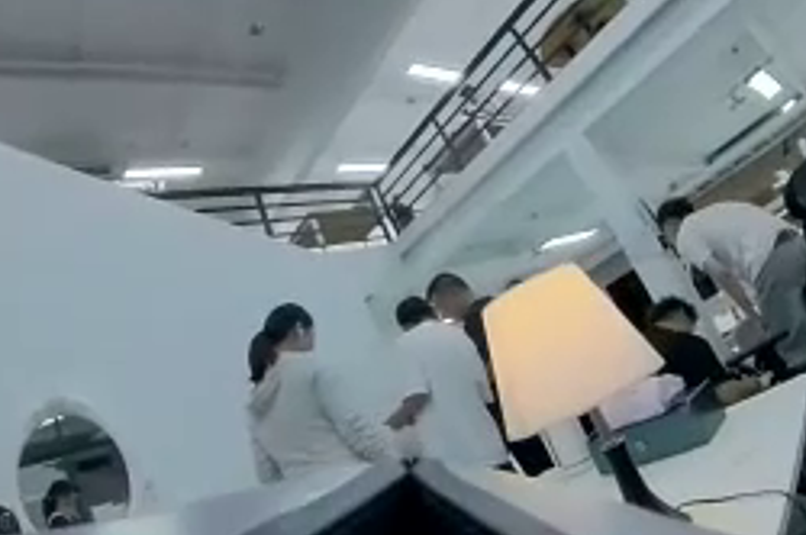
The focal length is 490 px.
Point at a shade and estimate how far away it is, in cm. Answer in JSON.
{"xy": [559, 340], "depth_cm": 53.2}
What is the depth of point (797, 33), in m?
3.731
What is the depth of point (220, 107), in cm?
672.3
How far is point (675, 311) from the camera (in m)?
2.165
